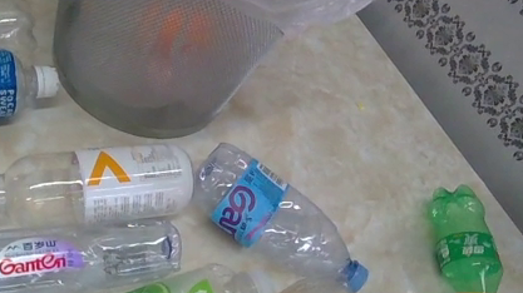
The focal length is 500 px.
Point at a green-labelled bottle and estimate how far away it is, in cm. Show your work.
Pixel: (468, 257)
Endpoints: (435, 250), (491, 233)
Span in pixels = √((491 - 435)² + (250 - 233)²) = 59 px
Real span ≈ 6.3 cm
Distance from the camera = focal length · real span / span in pixels = 500 · 6.3 / 59 = 53.4 cm
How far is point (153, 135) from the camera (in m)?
0.530
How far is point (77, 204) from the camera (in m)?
0.404
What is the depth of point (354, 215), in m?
0.577
